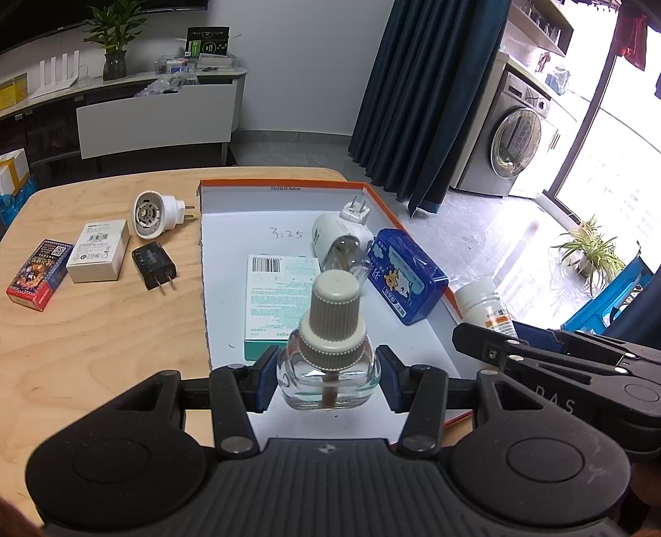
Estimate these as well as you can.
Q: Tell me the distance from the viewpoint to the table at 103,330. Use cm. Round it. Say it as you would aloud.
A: twenty-three centimetres
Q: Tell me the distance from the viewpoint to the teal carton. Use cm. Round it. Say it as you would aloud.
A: twenty-six centimetres
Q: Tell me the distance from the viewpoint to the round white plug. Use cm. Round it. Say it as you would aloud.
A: thirty-one centimetres
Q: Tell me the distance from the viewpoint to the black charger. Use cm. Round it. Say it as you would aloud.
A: twenty-seven centimetres
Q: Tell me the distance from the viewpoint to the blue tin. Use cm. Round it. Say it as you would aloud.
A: thirty centimetres
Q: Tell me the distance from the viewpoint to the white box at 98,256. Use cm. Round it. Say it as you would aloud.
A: twenty-five centimetres
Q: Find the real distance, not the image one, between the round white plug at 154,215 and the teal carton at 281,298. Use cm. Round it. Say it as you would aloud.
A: nineteen centimetres
